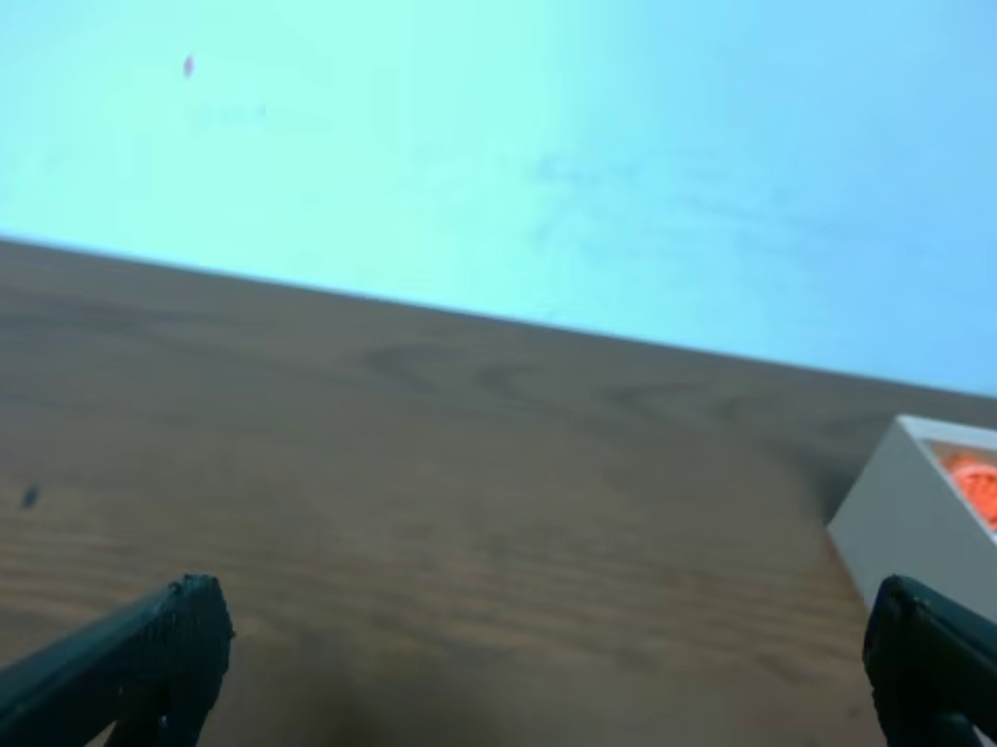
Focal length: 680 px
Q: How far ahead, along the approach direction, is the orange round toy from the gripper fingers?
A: about 276 millimetres
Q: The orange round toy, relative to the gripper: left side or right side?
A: right
